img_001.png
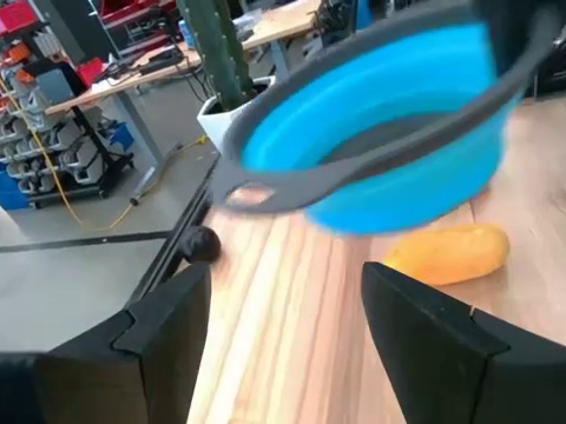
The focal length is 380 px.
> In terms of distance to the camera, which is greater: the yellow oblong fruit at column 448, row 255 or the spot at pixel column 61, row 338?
The spot at pixel column 61, row 338.
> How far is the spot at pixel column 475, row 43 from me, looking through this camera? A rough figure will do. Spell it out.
Two hundred fifty-six millimetres.
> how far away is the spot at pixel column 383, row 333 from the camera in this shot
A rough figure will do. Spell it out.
Ninety-four millimetres.
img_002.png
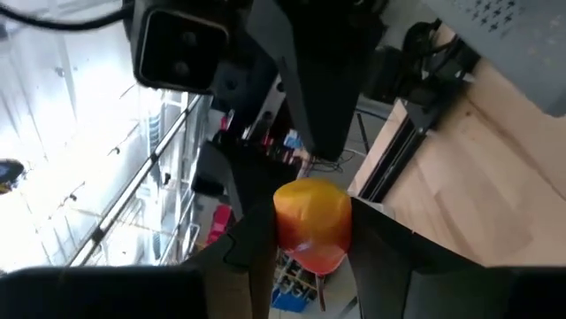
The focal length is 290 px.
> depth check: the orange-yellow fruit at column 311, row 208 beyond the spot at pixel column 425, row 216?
Nope.
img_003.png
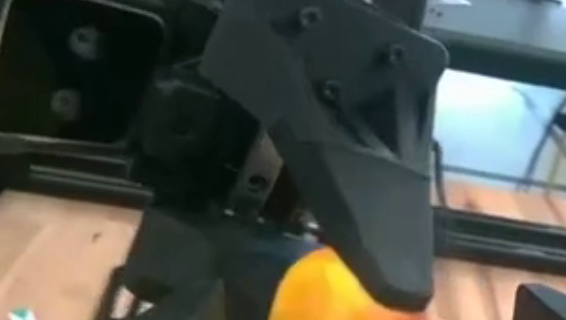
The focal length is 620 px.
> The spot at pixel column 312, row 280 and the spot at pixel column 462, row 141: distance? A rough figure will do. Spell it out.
Three thousand sixty-seven millimetres.
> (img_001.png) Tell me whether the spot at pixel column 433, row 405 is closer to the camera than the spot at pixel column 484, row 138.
Yep.
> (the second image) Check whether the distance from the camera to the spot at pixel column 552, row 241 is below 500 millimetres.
Yep.
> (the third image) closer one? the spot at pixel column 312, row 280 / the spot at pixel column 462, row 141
The spot at pixel column 312, row 280.
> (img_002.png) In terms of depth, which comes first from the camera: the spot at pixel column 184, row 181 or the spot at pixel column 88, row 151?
The spot at pixel column 88, row 151.
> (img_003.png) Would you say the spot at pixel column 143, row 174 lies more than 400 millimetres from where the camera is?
Nope.
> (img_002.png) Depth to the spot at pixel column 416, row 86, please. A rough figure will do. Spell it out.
Four hundred eighty-six millimetres.
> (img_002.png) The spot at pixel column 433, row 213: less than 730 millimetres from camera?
Yep.
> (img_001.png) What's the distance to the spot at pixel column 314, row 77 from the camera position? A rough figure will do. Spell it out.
Three hundred four millimetres.
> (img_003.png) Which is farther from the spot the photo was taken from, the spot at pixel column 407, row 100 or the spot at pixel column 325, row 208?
The spot at pixel column 407, row 100.
